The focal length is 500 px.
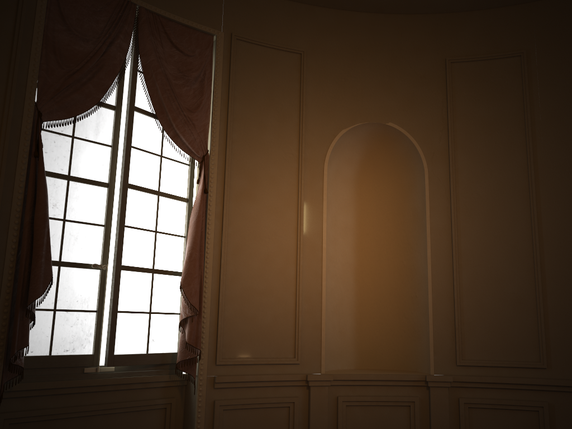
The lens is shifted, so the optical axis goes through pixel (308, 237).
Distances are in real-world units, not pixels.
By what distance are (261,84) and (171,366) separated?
2.51m

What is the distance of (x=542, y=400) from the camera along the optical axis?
4.00 meters

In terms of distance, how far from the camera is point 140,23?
3.87 meters

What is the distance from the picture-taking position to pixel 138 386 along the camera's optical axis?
12.1ft

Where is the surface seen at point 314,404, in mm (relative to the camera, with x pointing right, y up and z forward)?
(48, -1357, 4019)

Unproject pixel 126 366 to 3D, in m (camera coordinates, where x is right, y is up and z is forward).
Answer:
(-1.35, -0.95, 3.66)

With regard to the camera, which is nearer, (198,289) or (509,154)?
(198,289)

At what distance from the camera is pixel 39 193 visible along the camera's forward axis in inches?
122

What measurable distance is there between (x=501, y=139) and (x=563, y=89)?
0.67 metres

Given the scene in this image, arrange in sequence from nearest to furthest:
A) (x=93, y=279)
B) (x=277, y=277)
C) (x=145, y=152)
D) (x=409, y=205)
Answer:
1. (x=93, y=279)
2. (x=145, y=152)
3. (x=277, y=277)
4. (x=409, y=205)

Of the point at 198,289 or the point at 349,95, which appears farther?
the point at 349,95

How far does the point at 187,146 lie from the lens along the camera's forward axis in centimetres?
398

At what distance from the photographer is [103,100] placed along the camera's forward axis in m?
3.61

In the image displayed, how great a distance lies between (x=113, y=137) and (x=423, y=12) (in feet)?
10.2

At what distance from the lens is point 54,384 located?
330 centimetres

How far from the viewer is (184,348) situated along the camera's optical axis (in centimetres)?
376

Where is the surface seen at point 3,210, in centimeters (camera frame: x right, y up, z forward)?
(-186, 16, 302)

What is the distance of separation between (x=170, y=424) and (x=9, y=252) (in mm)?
1740

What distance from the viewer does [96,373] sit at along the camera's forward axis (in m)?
3.50

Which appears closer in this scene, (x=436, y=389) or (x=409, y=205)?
(x=436, y=389)

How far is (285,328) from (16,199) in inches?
85.0

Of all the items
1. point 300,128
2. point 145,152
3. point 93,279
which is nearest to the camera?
point 93,279

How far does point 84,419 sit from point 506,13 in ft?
16.2
